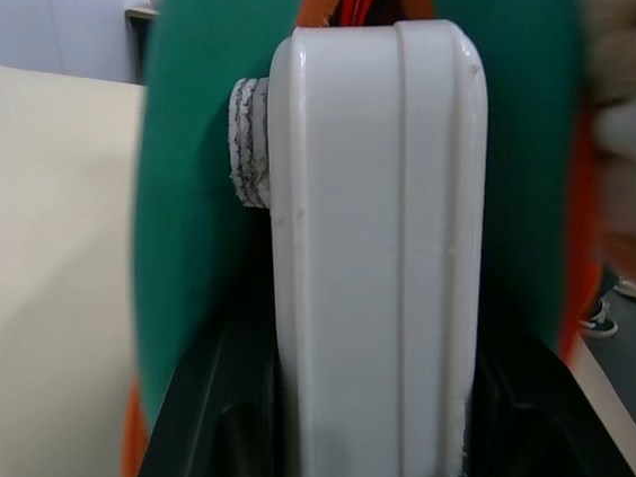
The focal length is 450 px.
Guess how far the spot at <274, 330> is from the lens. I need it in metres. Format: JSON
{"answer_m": 0.066}
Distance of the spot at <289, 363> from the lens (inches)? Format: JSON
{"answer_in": 2.4}
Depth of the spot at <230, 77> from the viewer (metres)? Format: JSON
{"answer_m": 0.073}
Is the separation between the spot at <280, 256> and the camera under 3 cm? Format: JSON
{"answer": false}
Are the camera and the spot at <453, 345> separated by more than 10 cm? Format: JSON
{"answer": false}
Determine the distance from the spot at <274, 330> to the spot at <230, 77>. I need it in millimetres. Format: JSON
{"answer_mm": 41}
